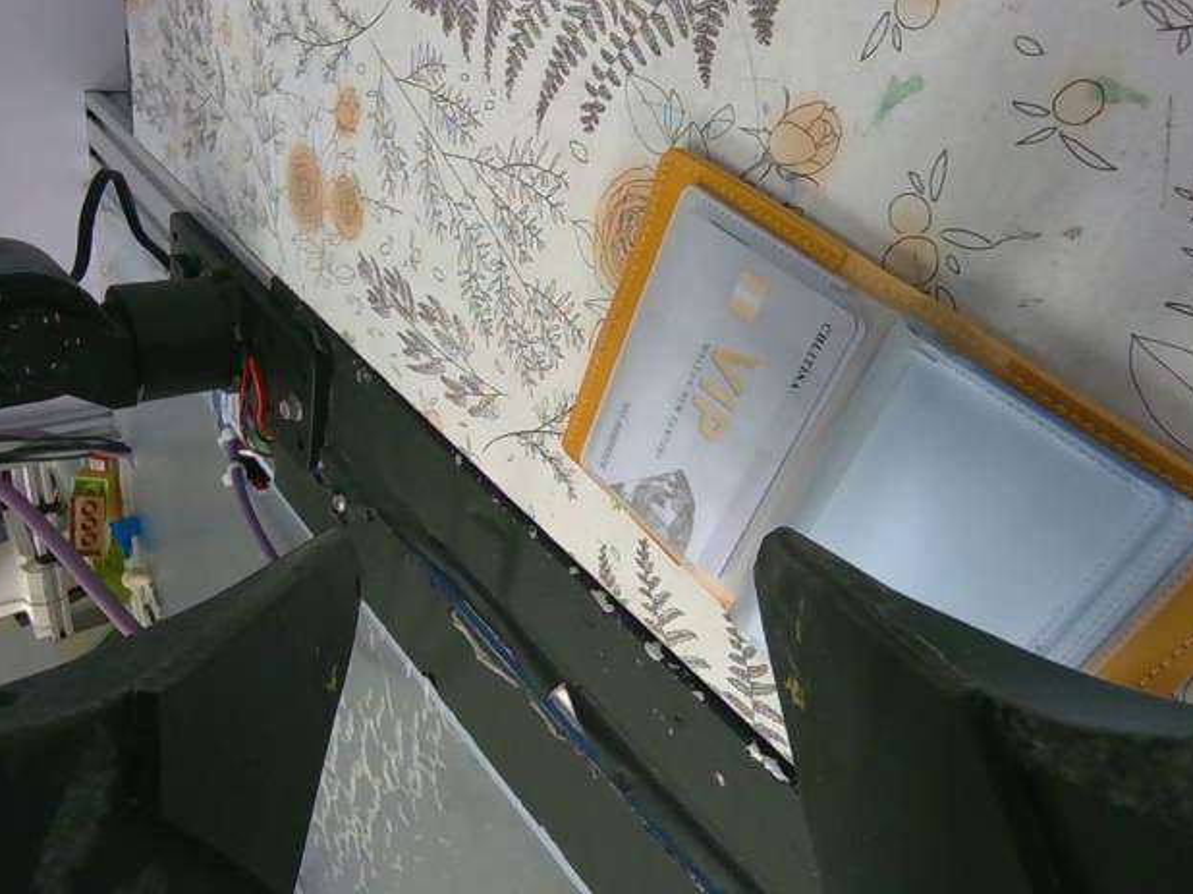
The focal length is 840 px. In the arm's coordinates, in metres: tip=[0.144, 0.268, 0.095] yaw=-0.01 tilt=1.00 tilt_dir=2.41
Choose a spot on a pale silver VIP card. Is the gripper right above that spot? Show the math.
Pale silver VIP card: at (738, 344)
Spot straight below the gripper: (808, 455)
Error right in the picture ≈ -0.021 m
Error up in the picture ≈ 0.024 m
Picture right, in the arm's axes = (cos(yaw), sin(yaw)) = (cos(-0.01), sin(-0.01)) = (1.000, -0.010)
Picture up, in the arm's axes = (-sin(yaw), cos(yaw)) = (0.010, 1.000)
Move = error right × picture right + error up × picture up = -0.021 × (1.000, -0.010) + 0.024 × (0.010, 1.000) = (-0.021, 0.024) m
New position = tip + move = (0.144, 0.268) + (-0.021, 0.024) = (0.123, 0.292) m
Length of the move = √((-0.021)² + 0.024²) = 0.032 m
Lined up (within 0.02 m)? 0.032 ≥ 0.02, so no
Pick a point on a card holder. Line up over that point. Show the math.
Card holder: at (925, 450)
Spot straight below the gripper: (808, 455)
Error right in the picture ≈ 0.028 m
Error up in the picture ≈ 0.008 m
Picture right, in the arm's axes = (cos(yaw), sin(yaw)) = (cos(-0.01), sin(-0.01)) = (1.000, -0.010)
Picture up, in the arm's axes = (-sin(yaw), cos(yaw)) = (0.010, 1.000)
Move = error right × picture right + error up × picture up = 0.028 × (1.000, -0.010) + 0.008 × (0.010, 1.000) = (0.028, 0.008) m
New position = tip + move = (0.144, 0.268) + (0.028, 0.008) = (0.172, 0.276) m
Length of the move = √(0.028² + 0.008²) = 0.029 m
Lined up already (within 0.02 m)? 0.029 ≥ 0.02, so no
